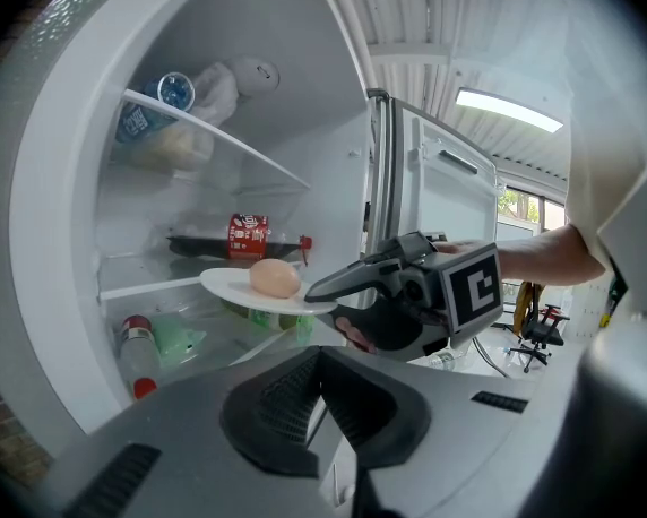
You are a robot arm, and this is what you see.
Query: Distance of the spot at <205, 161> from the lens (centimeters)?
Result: about 26.9 centimeters
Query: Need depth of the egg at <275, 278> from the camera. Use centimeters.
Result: about 17.0 centimeters
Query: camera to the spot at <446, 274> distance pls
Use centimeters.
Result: about 10.2 centimeters
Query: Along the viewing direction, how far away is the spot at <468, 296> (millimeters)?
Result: about 100 millimeters
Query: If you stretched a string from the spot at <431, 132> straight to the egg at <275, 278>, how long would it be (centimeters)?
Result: about 52.3 centimeters
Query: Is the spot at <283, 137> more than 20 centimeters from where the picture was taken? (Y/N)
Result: Y
